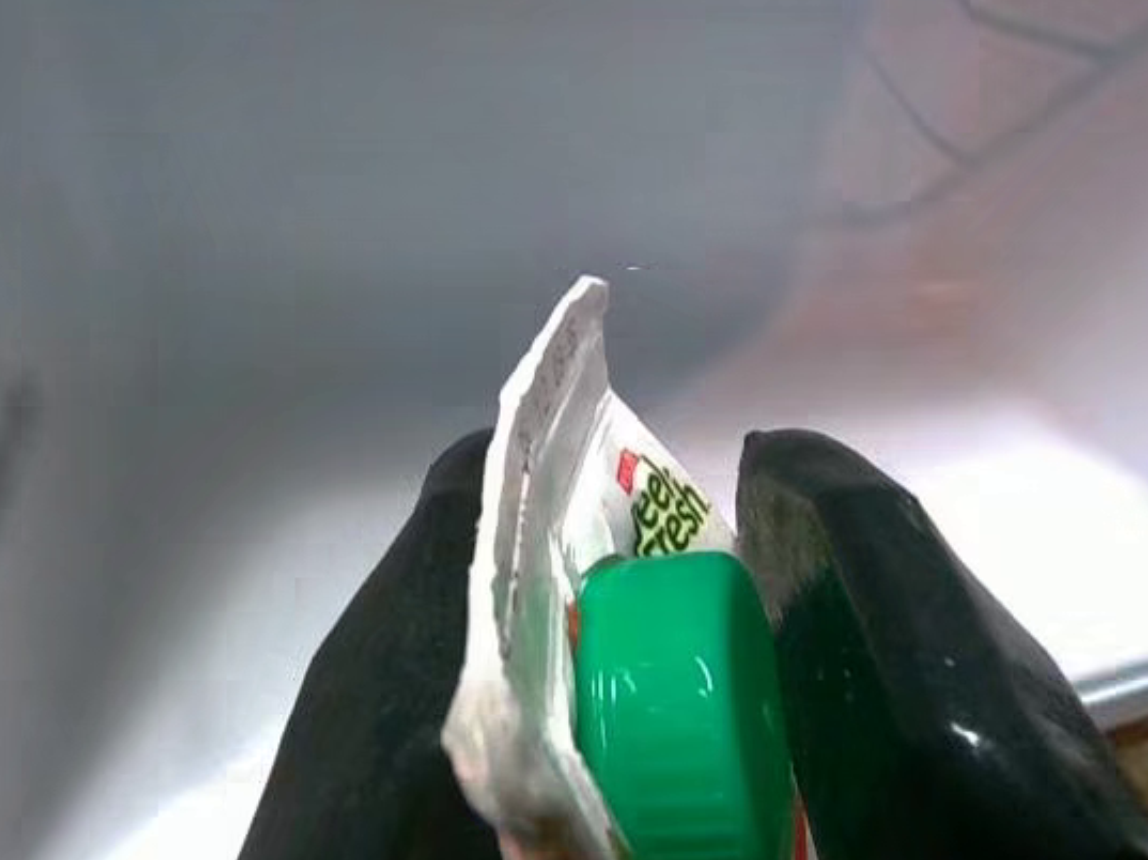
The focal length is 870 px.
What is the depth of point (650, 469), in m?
0.102
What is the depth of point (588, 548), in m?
0.088
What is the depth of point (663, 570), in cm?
7.9
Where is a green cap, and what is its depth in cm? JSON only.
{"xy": [680, 730], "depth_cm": 6.8}
